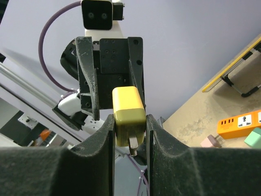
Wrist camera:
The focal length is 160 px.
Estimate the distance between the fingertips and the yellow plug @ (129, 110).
1.6 centimetres.

